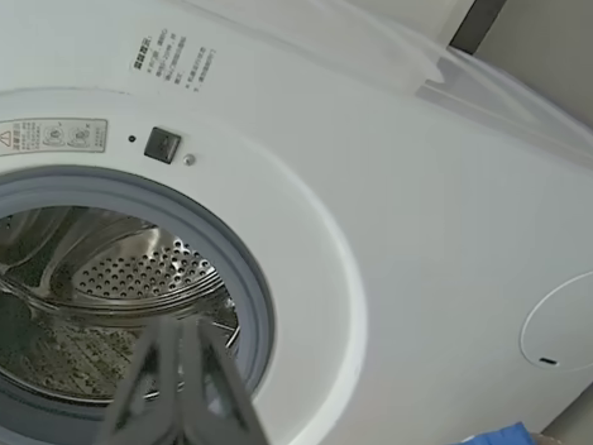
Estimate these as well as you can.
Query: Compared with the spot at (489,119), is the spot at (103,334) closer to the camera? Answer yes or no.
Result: No
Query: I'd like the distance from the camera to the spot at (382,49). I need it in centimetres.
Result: 59.5
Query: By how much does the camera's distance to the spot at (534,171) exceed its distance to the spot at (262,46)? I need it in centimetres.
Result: 8.5
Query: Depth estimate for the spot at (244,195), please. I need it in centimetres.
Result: 48.7
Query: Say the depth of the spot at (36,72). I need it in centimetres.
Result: 39.4
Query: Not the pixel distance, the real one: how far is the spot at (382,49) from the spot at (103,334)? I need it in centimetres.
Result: 56.9
